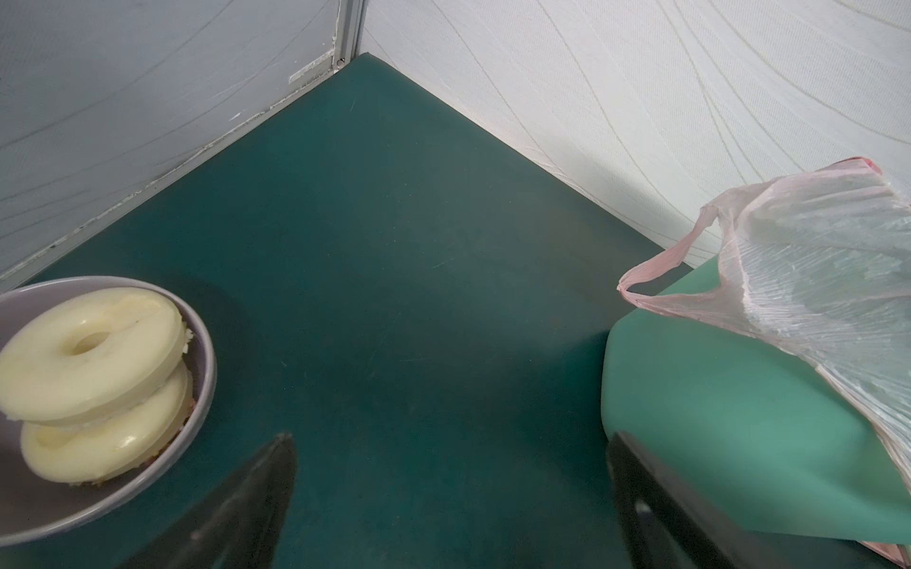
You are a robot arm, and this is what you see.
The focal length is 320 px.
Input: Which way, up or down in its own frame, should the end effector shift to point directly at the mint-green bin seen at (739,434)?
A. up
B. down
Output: B.
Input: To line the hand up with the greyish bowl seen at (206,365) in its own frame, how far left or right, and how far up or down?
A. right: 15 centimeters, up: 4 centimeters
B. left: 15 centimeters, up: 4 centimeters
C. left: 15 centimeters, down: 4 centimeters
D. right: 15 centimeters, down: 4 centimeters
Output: C.
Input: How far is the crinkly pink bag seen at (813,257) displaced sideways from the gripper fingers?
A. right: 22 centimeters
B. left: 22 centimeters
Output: A.
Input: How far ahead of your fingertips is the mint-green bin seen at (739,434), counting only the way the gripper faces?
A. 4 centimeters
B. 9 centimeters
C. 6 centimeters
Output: B.
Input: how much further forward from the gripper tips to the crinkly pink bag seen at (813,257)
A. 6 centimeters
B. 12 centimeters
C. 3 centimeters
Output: B.
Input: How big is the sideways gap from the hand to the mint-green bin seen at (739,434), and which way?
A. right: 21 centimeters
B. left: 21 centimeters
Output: A.
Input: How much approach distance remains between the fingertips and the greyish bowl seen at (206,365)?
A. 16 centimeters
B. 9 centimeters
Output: B.
